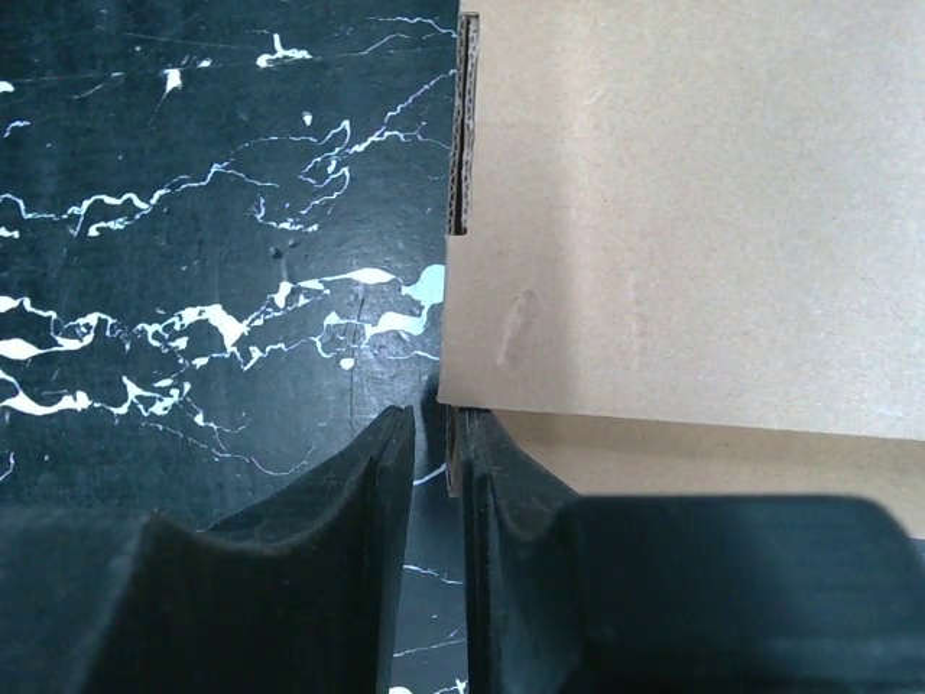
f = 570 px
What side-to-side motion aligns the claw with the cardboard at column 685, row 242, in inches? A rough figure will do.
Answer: right by 2 in
